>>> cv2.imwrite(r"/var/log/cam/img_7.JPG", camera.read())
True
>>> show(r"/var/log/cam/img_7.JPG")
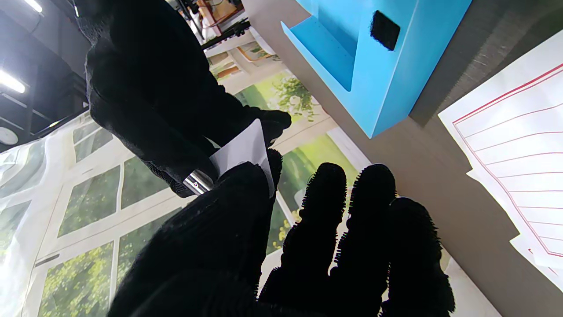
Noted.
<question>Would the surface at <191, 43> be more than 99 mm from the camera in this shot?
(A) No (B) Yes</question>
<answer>(B) Yes</answer>
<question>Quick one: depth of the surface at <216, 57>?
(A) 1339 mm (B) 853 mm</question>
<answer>(B) 853 mm</answer>
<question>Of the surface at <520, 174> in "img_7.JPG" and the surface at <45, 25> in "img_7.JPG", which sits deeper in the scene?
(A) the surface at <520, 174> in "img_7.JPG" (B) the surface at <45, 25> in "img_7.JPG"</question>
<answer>(B) the surface at <45, 25> in "img_7.JPG"</answer>
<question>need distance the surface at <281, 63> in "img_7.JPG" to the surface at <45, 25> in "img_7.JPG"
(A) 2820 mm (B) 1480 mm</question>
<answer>(A) 2820 mm</answer>
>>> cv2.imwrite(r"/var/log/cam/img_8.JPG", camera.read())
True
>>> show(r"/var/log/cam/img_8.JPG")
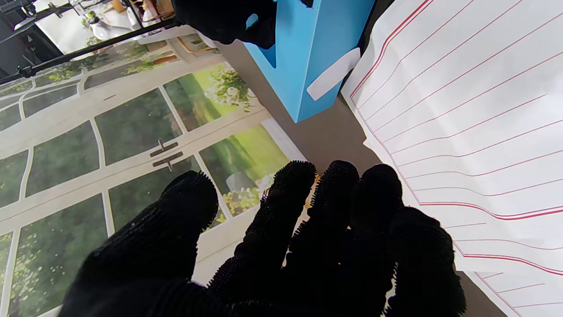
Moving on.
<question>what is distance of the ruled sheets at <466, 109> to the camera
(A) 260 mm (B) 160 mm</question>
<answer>(B) 160 mm</answer>
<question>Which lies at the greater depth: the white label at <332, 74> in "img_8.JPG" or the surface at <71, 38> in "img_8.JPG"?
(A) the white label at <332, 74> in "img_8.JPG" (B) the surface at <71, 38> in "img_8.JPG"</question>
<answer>(B) the surface at <71, 38> in "img_8.JPG"</answer>
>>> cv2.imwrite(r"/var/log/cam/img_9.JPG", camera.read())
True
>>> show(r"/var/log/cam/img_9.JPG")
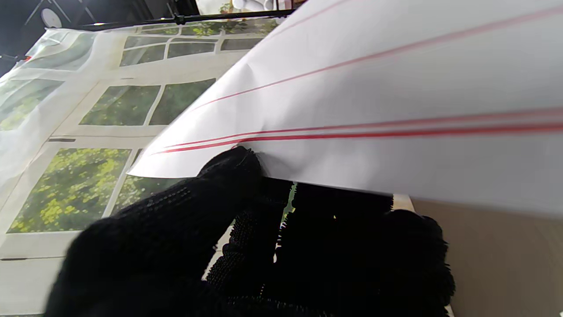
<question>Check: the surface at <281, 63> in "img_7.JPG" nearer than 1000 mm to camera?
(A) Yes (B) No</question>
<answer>(A) Yes</answer>
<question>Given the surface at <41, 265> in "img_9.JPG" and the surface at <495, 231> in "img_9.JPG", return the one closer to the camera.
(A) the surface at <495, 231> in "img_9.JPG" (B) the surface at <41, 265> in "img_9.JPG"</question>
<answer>(A) the surface at <495, 231> in "img_9.JPG"</answer>
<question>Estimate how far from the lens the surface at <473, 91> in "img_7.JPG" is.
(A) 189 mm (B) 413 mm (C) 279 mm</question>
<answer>(A) 189 mm</answer>
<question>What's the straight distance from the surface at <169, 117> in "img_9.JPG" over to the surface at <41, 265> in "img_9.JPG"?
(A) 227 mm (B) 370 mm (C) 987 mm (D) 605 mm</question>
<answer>(B) 370 mm</answer>
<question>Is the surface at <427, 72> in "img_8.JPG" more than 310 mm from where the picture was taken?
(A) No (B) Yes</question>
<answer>(A) No</answer>
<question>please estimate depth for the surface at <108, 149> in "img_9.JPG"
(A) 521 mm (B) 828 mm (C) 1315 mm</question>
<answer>(A) 521 mm</answer>
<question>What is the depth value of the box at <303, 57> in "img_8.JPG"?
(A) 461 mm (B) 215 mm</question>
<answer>(B) 215 mm</answer>
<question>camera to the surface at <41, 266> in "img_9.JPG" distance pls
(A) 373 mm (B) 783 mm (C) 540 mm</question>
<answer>(A) 373 mm</answer>
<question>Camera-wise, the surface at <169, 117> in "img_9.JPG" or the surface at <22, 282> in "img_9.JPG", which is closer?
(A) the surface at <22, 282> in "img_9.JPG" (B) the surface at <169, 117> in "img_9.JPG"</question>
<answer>(A) the surface at <22, 282> in "img_9.JPG"</answer>
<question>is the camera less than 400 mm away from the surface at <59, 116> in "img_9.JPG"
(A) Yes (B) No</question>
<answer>(B) No</answer>
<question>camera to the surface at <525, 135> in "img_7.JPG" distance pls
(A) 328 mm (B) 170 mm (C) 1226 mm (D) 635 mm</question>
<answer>(B) 170 mm</answer>
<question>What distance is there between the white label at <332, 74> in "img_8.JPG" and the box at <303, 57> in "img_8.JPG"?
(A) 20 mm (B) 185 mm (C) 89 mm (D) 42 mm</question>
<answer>(D) 42 mm</answer>
